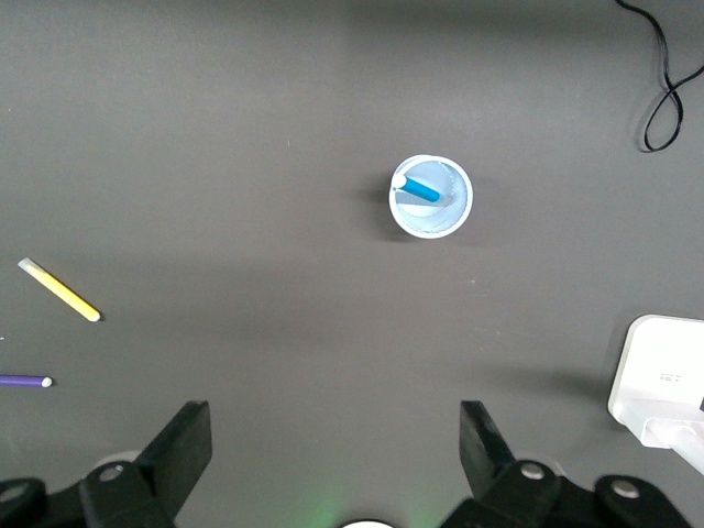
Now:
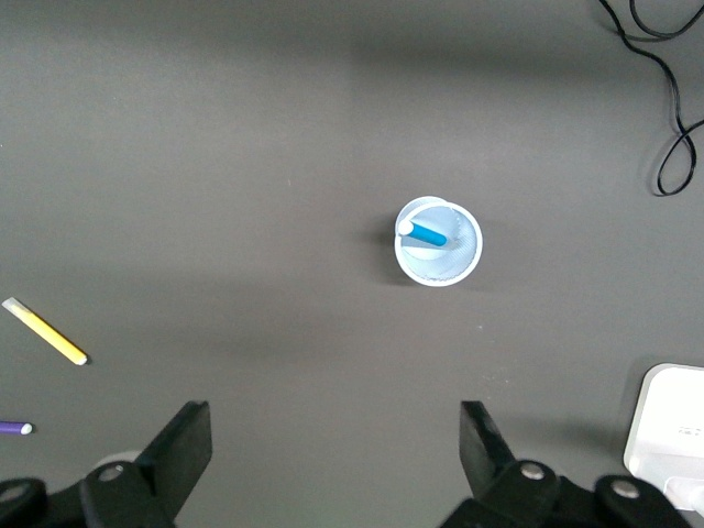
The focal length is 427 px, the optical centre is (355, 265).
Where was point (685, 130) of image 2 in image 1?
[673, 86]
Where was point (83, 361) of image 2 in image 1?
[96, 318]
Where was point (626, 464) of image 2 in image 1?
[610, 409]
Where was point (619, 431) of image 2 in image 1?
[605, 379]
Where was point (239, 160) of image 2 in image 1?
[239, 121]
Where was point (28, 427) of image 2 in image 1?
[47, 380]
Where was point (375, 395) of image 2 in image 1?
[373, 347]
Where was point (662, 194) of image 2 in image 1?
[649, 150]
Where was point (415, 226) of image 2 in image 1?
[408, 180]
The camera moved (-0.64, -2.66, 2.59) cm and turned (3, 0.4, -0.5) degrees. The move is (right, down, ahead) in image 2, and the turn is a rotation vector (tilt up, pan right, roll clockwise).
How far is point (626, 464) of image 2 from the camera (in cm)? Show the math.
Same point in image 1: (610, 409)
Lens distortion: small
With the camera's turn undone = (610, 409) rotated by (-3, -0.4, 0.5) degrees = (610, 436)
Shift in y = 436 - 464 = -28 px
Pixels from centre = 436 - 265 = 171 px
Depth = (focal length · move down - pixels from centre · move ahead) / shift = (427 · (-2.66) - 171 · 2.59) / (-28) = (-1135.82 - 442.89) / (-28) = -1578.71 / (-28) = 56.4 cm
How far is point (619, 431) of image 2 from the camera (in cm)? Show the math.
Same point in image 1: (605, 379)
Lens distortion: small
With the camera's turn undone = (605, 379) rotated by (-3, -0.4, 0.5) degrees = (604, 405)
Shift in y = 405 - 431 = -26 px
Pixels from centre = 405 - 265 = 140 px
Depth = (focal length · move down - pixels from centre · move ahead) / shift = (427 · (-2.66) - 140 · 2.59) / (-26) = (-1135.82 - 362.6) / (-26) = -1498.42 / (-26) = 57.6 cm
